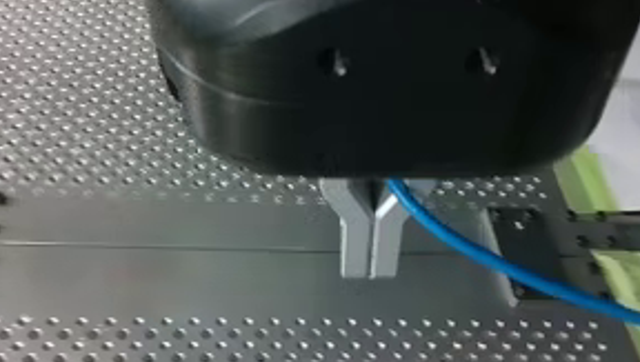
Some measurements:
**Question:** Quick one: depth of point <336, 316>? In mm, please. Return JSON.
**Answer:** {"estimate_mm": 518}

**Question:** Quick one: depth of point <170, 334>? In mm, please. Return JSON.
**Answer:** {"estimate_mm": 489}

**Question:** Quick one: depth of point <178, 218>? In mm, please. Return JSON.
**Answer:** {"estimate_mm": 563}

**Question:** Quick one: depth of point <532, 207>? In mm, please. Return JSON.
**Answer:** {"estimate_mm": 624}

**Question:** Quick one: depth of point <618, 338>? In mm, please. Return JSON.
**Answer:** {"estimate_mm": 540}

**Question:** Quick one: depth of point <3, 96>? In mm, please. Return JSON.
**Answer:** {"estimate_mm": 631}

